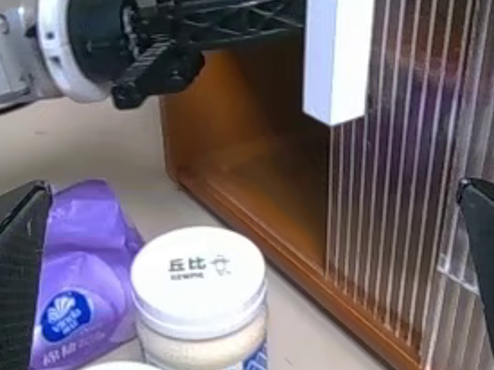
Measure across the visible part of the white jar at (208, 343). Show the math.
Actual size ~ 4.5 cm
Endpoints: (143, 346), (265, 341)
Size in pixels = sqrt((265 - 143)**2 + (346 - 341)**2) = 122 px
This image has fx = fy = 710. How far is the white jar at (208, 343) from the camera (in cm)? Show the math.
Depth = focal length * actual size / size in pixels = 710 * 4.5 / 122 = 26.2 cm
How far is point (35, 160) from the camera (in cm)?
48.4
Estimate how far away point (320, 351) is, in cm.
32.9
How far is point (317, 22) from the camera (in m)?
0.261
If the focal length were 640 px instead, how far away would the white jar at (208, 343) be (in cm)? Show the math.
Depth = focal length * actual size / size in pixels = 640 * 4.5 / 122 = 23.6 cm
